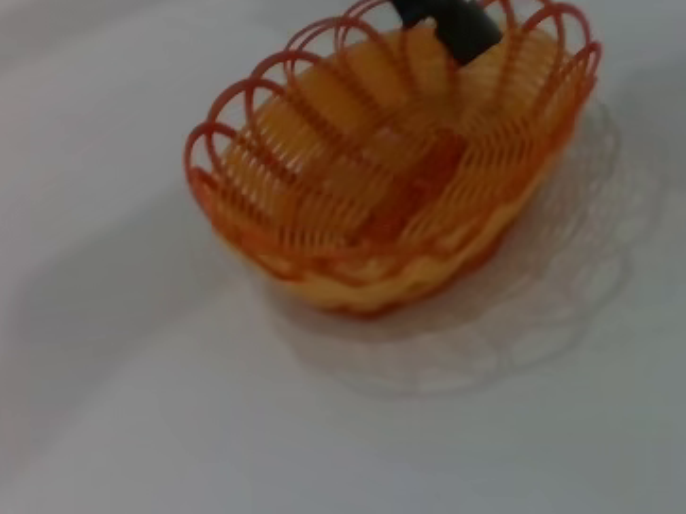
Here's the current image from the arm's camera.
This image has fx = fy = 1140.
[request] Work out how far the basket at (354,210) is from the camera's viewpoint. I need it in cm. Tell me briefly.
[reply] From the lens, the basket at (354,210) is about 40.9 cm away.
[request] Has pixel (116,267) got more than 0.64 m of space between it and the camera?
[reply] No
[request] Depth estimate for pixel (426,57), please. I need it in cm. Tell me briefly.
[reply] Pixel (426,57) has a depth from the camera of 45.0 cm.
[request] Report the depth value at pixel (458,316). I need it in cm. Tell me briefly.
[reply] From the viewpoint of this photo, pixel (458,316) is 36.1 cm away.
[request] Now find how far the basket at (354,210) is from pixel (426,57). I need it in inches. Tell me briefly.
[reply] Measured in 3D, the distance from pixel (426,57) to the basket at (354,210) is 3.1 in.
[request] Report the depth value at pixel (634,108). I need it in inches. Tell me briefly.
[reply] The depth of pixel (634,108) is 17.5 in.
